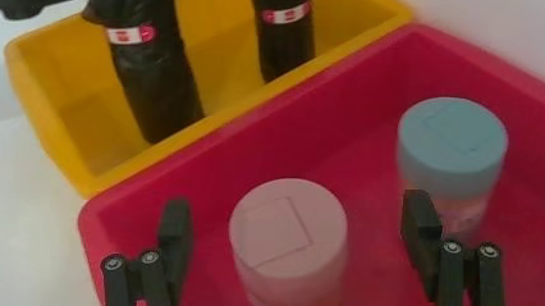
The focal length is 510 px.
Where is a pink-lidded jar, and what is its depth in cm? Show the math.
Pixel: (288, 261)
Edges: (232, 248), (347, 242)
Size in the image = √((347 − 232)² + (248 − 242)²) = 115 px
Real size ≈ 4.6 cm
Depth = focal length × real size / size in the image = 510 × 4.6 / 115 = 20.4 cm
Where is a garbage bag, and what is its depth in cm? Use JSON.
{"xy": [142, 45], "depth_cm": 30.2}
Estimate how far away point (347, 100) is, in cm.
31.0
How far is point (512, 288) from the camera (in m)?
0.255
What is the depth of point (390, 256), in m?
0.276
